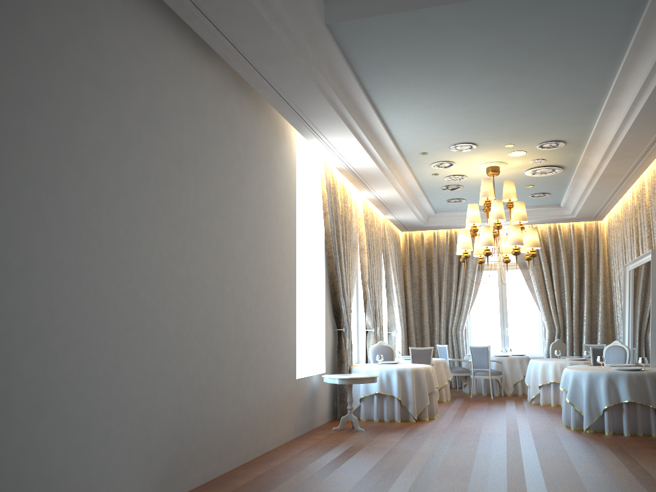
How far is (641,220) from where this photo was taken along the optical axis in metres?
10.9

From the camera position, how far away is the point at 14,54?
140 inches

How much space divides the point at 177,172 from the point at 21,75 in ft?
5.93

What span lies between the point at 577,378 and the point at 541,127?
12.0 ft

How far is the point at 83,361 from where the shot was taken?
3.99 metres

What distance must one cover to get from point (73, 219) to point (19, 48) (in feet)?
3.61

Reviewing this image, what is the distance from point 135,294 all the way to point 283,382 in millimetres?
3379

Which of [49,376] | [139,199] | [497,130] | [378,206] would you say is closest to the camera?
[49,376]

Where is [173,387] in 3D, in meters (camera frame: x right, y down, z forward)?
(-1.32, 1.22, 5.05)

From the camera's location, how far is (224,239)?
6.11m

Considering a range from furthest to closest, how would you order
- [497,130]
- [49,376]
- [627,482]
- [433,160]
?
[433,160]
[497,130]
[627,482]
[49,376]

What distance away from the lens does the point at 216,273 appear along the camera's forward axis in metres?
5.90

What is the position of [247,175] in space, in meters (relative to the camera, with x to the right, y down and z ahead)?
(-0.93, -0.81, 6.76)

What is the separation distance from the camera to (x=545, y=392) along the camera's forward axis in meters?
11.2

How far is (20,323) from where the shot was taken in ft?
11.5

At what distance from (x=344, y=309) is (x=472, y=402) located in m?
3.81

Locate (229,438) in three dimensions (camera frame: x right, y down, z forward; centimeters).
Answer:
(-100, 197, 600)

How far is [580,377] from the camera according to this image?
8.34 m

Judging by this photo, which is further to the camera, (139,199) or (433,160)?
(433,160)

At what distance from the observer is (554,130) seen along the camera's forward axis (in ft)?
28.5

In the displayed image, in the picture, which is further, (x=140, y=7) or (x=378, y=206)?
(x=378, y=206)

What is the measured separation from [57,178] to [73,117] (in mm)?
474
